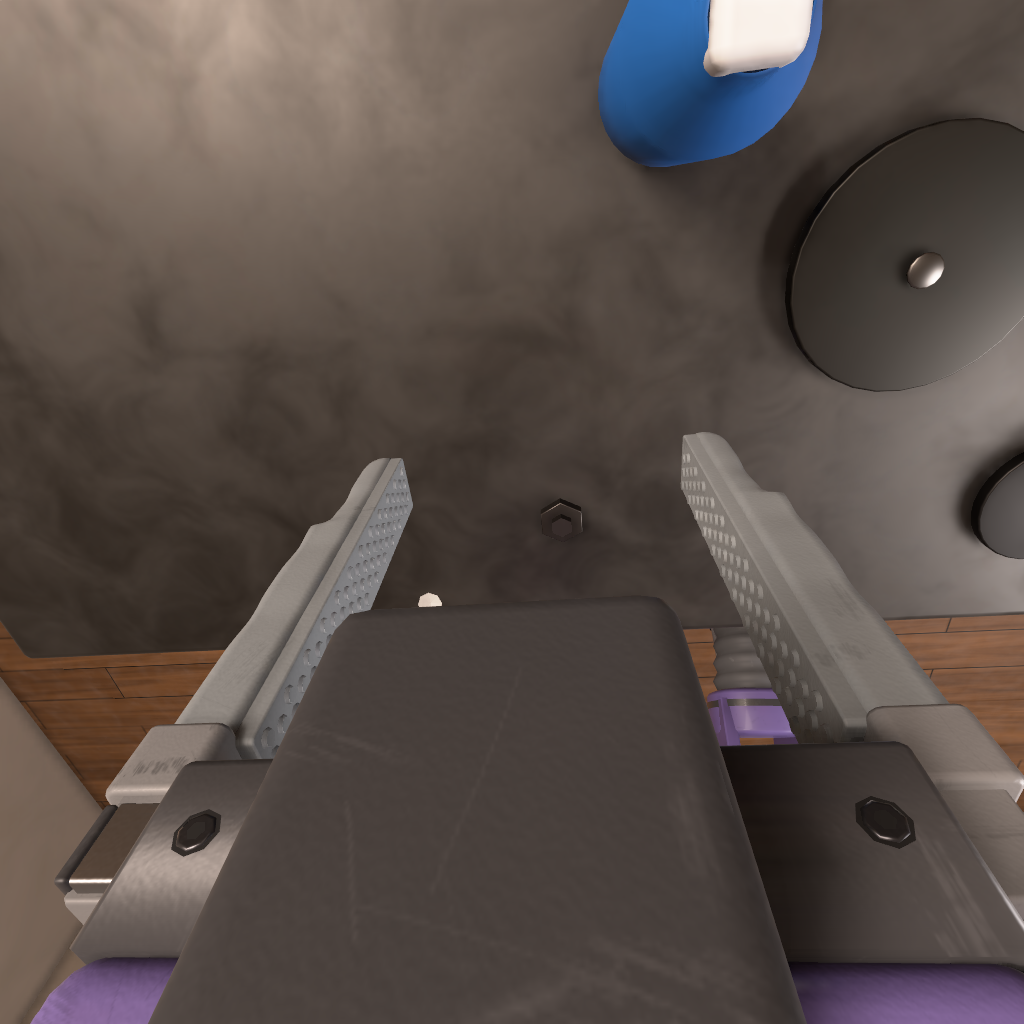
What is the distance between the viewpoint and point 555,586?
44.9 centimetres

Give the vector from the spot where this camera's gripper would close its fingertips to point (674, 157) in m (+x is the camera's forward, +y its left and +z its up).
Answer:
(0.061, -0.057, 0.132)

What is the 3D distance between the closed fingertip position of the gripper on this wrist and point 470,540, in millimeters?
269

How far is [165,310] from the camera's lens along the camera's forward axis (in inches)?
14.08

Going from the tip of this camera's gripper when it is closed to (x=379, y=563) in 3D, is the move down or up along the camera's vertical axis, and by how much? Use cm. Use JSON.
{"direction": "down", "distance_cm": 2.5}

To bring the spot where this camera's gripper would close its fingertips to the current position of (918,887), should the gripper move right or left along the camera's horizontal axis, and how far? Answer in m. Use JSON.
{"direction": "right", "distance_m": 0.025}

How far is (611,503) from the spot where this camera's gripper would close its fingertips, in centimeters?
24.9

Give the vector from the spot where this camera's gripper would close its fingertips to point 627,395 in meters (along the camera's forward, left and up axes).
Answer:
(0.201, -0.067, 0.064)

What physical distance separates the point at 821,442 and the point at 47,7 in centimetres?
49.7

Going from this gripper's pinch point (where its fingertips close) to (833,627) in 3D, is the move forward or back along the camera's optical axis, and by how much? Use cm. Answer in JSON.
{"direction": "back", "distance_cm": 8.1}

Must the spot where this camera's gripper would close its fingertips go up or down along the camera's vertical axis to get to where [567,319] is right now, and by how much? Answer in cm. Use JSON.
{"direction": "up", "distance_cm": 10.6}

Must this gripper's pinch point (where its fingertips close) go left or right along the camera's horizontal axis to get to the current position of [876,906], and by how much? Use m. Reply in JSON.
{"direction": "right", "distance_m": 0.021}

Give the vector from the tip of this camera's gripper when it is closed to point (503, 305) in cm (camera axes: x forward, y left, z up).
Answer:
(17.7, 1.4, 11.4)

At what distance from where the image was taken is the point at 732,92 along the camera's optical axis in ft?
0.601

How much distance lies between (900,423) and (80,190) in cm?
52.0

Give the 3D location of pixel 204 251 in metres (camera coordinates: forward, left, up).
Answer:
(0.339, 0.185, 0.156)

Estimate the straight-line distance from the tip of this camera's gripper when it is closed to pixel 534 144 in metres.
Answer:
0.229

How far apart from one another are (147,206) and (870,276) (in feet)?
1.365

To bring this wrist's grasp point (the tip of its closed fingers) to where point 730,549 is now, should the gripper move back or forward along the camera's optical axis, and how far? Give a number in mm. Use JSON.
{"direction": "back", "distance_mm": 48}

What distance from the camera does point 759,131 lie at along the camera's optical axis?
21.0cm
